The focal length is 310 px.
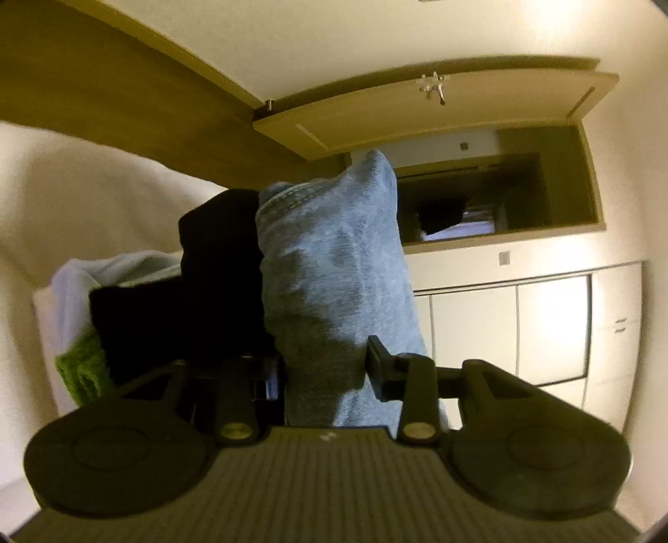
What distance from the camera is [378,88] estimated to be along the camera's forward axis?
1.49 meters

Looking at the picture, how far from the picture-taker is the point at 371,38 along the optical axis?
1.06 metres

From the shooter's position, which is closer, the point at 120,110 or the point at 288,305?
the point at 288,305

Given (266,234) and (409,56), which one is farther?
(409,56)

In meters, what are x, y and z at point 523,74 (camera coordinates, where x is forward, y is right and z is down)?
(1.267, 1.081, -1.132)

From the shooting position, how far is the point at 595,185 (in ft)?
5.76

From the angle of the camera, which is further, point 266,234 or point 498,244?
point 498,244

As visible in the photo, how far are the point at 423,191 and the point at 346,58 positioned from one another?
240.6 centimetres

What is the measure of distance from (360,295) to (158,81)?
1372 millimetres

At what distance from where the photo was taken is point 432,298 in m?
2.30

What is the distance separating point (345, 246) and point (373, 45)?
4.659ft

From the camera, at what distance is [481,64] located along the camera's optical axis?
4.056 ft

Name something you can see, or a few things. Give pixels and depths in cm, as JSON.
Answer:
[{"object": "jeans", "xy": [334, 272], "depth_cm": 12.4}]

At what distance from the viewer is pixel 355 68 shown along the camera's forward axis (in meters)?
1.31

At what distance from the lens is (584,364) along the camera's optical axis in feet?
6.26

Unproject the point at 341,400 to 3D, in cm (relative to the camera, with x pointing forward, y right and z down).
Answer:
(12.3, 0.3, 5.3)

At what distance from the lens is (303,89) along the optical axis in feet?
4.76

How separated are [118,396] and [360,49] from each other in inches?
59.59
